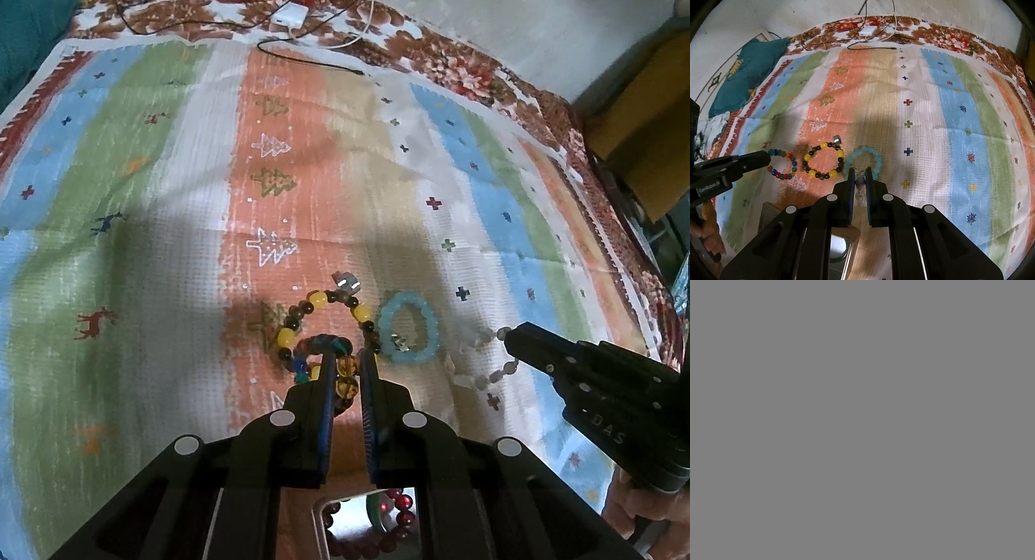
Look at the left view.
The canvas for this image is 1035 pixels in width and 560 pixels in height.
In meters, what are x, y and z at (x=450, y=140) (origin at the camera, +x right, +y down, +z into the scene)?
(0.177, -0.238, 0.462)

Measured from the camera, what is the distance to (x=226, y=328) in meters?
0.21

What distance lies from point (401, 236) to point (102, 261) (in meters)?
0.28

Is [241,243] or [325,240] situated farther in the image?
[325,240]

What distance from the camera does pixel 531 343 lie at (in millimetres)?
158

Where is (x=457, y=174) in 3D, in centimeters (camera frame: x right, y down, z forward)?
(15.8, -15.0, 40.0)

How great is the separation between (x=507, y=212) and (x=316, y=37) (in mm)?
508

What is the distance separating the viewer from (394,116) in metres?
0.43

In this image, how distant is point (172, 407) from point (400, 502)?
0.563 feet

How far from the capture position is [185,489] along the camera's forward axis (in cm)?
5.0

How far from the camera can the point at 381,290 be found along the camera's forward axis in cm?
27.2

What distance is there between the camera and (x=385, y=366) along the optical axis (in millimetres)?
239

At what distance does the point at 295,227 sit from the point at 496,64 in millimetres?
993

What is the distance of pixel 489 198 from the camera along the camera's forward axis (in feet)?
1.32

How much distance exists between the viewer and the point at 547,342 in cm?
15.4

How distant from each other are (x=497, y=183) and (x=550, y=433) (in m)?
0.39

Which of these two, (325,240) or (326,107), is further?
(326,107)

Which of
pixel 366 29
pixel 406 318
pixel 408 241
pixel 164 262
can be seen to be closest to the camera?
pixel 164 262

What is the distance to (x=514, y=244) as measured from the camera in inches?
15.14

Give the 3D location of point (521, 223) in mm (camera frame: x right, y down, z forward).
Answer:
(276, -89, 420)

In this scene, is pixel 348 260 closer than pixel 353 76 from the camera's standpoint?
Yes

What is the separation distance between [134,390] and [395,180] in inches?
13.02

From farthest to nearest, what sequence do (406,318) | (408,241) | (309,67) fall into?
(309,67)
(408,241)
(406,318)
